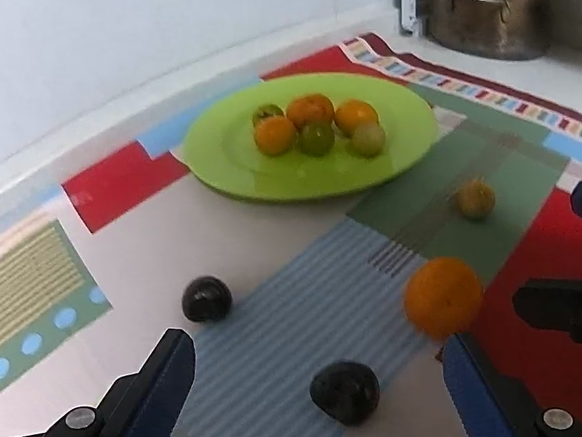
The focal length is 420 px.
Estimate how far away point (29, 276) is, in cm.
26.7
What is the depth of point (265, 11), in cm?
43.1
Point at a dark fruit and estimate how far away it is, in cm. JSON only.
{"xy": [205, 301], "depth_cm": 21.5}
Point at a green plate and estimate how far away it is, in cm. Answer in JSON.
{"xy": [220, 151], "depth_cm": 34.5}
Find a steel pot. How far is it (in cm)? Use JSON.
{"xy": [479, 16], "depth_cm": 47.0}
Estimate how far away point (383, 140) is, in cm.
32.1
